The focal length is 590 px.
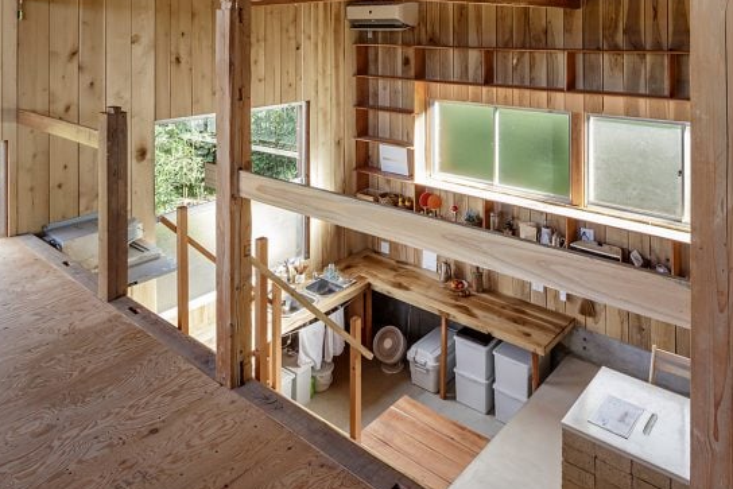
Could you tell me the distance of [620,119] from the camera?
18.0ft

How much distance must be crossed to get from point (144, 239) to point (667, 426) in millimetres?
4232

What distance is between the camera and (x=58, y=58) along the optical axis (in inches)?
188

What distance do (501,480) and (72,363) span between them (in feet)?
10.7

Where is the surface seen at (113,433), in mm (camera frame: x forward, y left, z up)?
(2437, 959, -722)

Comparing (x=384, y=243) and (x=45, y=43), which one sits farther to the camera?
(x=384, y=243)

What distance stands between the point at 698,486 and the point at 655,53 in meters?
4.71

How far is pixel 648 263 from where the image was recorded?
18.1 feet

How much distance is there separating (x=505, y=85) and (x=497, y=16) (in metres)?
0.75

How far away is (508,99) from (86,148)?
409cm

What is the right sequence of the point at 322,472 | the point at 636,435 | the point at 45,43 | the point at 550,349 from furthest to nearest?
the point at 550,349, the point at 45,43, the point at 636,435, the point at 322,472

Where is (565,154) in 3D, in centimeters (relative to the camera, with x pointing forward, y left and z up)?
(602, -209, 95)

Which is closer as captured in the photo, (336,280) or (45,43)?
(45,43)

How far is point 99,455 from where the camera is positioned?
7.59 ft

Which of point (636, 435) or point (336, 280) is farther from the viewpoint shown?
point (336, 280)

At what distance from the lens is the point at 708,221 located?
1229 mm

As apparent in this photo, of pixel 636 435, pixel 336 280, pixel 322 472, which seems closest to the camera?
pixel 322 472

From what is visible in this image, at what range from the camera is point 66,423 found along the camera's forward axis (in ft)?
8.23

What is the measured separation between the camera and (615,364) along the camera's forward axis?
6011mm

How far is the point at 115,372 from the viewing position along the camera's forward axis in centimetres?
285

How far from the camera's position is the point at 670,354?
4481 mm

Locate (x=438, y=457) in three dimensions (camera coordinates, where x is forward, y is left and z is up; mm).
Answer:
(5723, -708, -2031)

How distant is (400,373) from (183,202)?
3439 millimetres
